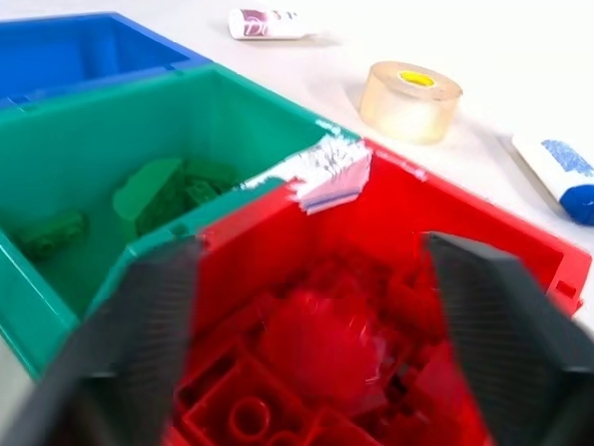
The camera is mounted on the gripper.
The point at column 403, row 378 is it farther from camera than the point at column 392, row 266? Nope
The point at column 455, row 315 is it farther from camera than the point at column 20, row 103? Nope
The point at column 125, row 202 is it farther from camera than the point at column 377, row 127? Nope
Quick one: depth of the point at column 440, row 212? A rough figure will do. 9 inches
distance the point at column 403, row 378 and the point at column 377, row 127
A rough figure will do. 12 inches
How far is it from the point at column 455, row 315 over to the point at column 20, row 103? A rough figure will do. 8 inches
